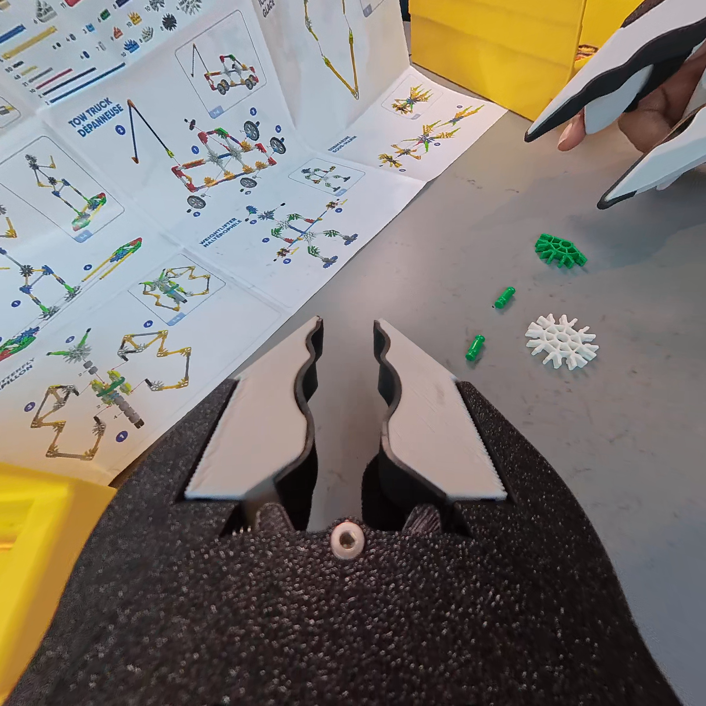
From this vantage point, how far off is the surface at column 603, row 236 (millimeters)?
228 millimeters
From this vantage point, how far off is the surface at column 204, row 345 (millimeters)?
214 millimeters
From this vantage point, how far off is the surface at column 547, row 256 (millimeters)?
222 millimeters
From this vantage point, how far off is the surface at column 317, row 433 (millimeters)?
174 millimeters
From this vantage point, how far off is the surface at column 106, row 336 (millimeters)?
225 millimeters
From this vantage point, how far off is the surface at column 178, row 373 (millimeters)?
204 millimeters
